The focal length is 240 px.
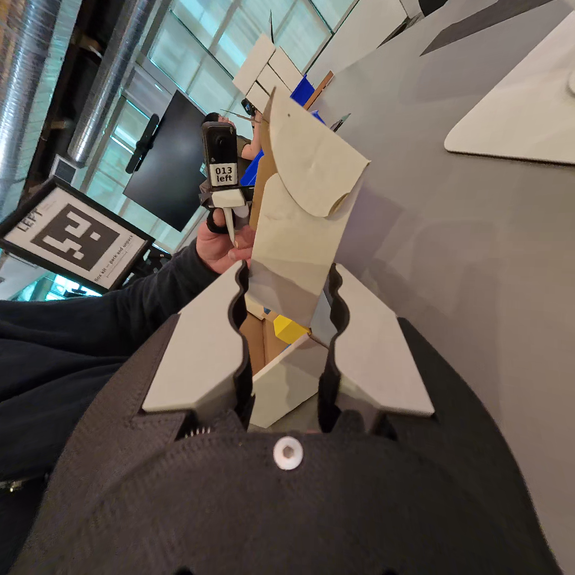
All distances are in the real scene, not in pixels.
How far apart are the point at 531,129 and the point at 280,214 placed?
205mm

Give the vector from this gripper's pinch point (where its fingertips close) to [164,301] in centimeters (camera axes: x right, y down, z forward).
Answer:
(-22.2, 4.0, 28.2)

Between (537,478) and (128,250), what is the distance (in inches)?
38.32

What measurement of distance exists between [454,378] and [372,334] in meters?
0.03

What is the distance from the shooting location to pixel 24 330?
0.37m

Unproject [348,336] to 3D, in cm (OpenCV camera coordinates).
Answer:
(2.1, 1.7, 8.3)

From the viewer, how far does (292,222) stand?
0.12 metres

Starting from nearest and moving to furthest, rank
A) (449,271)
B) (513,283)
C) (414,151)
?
1. (513,283)
2. (449,271)
3. (414,151)

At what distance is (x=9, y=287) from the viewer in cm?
393.6

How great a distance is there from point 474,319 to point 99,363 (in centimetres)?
47.4

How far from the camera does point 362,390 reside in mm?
66

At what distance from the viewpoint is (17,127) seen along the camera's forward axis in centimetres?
262.0

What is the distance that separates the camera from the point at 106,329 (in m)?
0.43

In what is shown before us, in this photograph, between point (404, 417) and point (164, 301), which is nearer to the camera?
point (404, 417)

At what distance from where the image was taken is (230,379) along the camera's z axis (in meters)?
0.07

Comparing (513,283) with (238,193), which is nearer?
(513,283)

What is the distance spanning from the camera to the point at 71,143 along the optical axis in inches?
153.59

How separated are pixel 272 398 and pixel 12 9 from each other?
12.802ft

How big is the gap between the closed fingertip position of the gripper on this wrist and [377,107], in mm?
518

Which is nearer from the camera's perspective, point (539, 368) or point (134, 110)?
point (539, 368)

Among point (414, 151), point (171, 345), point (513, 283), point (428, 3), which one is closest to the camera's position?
point (171, 345)

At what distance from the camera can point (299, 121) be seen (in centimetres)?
10.8

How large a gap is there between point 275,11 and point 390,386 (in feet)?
18.34

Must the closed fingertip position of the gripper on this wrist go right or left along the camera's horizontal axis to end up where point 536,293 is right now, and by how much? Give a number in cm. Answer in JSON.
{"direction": "right", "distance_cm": 12.8}

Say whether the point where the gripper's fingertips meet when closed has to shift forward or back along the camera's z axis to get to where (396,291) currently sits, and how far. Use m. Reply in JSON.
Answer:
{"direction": "forward", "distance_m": 0.042}

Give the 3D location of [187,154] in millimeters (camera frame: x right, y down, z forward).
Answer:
(-1415, -1866, 3396)

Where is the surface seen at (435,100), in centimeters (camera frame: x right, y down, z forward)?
(19.6, -24.8, 31.9)
